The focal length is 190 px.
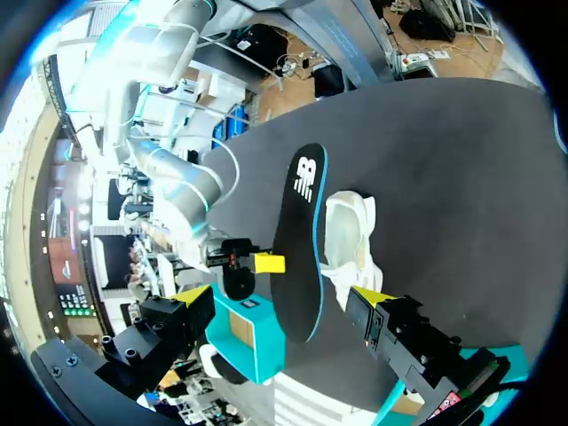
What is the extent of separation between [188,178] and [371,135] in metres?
0.442

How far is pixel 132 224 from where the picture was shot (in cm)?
356.0

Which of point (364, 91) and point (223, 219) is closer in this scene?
point (364, 91)

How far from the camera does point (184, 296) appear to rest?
8.3cm

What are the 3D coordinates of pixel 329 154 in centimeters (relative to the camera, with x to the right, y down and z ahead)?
(12.5, -16.6, 46.7)

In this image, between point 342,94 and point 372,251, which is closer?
point 372,251

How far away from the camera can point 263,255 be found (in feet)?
0.808

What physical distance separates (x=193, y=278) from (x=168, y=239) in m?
0.756

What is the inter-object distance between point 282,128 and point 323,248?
1.329ft

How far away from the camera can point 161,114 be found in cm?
298.9

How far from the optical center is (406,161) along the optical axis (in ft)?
1.096

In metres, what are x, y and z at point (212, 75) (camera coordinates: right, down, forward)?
(-0.758, -1.538, 1.505)

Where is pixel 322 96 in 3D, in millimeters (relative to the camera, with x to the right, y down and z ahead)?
(237, -714, 922)

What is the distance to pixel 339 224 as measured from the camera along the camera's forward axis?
37.4 cm

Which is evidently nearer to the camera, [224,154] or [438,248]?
[438,248]

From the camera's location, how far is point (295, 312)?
0.214 metres

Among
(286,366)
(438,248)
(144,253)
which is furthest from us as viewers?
(144,253)

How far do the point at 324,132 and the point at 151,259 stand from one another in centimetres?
417.8

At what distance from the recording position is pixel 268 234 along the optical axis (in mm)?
618

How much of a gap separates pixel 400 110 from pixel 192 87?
8.511 feet

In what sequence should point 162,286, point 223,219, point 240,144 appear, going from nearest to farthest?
point 240,144 → point 223,219 → point 162,286

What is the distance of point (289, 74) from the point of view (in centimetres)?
153.7

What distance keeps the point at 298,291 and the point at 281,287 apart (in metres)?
0.031
